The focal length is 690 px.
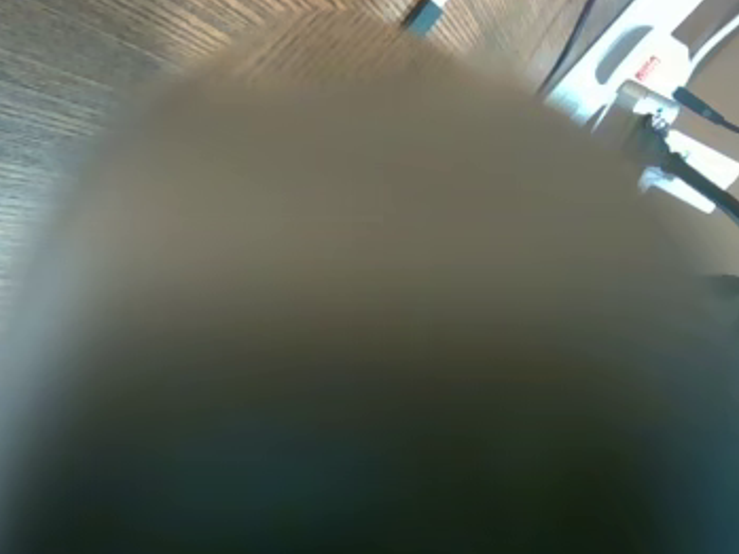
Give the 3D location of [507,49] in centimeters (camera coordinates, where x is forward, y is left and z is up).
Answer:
(39.1, -7.5, 12.6)

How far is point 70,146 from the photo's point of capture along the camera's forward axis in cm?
20.6

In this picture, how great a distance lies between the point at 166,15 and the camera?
197mm

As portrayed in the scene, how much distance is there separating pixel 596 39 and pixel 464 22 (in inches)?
7.54

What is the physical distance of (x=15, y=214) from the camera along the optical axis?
0.690 ft

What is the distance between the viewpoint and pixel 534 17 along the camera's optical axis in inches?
15.17

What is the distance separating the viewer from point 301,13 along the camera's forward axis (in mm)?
241

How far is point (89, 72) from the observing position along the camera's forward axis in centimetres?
19.1

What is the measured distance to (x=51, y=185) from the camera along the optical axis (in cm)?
21.2

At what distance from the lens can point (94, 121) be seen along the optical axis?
20.6 centimetres

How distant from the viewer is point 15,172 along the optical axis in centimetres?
19.8

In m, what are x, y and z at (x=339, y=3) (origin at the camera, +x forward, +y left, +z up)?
(0.251, 0.011, 0.099)

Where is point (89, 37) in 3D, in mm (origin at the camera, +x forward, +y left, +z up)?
(182, 76, 65)
